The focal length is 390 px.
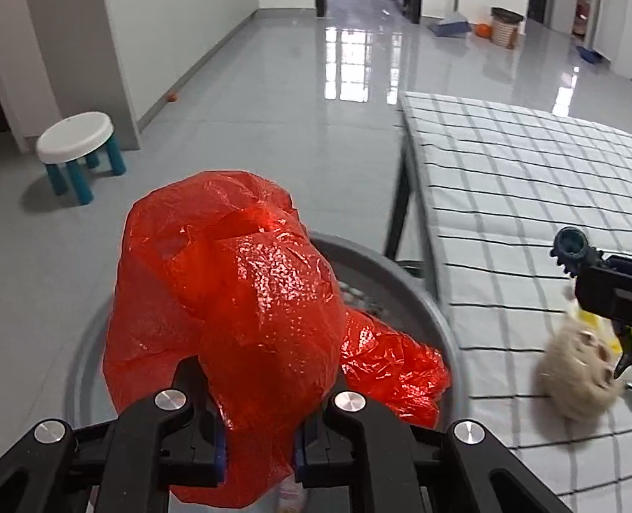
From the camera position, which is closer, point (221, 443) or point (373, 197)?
point (221, 443)

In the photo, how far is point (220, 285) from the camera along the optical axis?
8.9 centimetres

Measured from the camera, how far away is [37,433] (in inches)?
2.30

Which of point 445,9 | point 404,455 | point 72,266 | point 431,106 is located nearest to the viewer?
point 404,455

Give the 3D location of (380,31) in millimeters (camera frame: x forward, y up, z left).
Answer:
(2396, 1555, -503)

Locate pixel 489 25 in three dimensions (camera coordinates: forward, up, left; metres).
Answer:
(2.422, 1.724, -1.415)

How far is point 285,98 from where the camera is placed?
5.075 feet

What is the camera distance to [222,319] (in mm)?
83

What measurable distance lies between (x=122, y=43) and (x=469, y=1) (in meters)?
2.579

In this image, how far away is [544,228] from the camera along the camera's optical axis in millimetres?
361

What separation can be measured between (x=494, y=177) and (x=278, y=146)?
0.969 metres

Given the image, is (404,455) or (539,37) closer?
(404,455)

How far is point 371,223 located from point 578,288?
0.908 metres

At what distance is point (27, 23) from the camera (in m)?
0.878

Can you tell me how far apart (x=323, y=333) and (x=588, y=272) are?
0.123 metres

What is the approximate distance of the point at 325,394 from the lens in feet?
0.283

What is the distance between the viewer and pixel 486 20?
8.002 feet

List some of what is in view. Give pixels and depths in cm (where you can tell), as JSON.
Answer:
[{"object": "red plastic bag", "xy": [245, 323], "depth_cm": 8.1}, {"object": "grey mesh bin", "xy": [424, 304]}]
